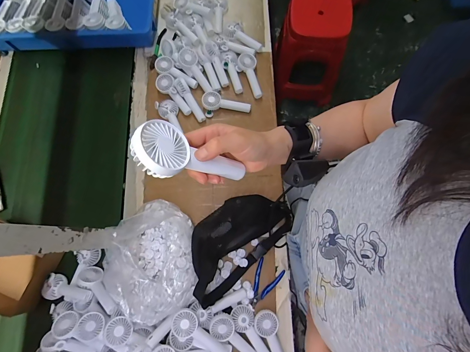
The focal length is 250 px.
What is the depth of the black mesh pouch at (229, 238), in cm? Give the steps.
Edges: (193, 295), (285, 203)
Real size ≈ 33.0 cm
Apparent size = sqrt((285 - 193)^2 + (295 - 203)^2) = 130 px
Distance = focal length * real size / apparent size = 250 * 33.0 / 130 = 63.5 cm
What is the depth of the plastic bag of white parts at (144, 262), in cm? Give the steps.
Edges: (151, 201), (151, 325)
Real size ≈ 28.4 cm
Apparent size = 325 - 201 = 124 px
Distance = focal length * real size / apparent size = 250 * 28.4 / 124 = 57.3 cm
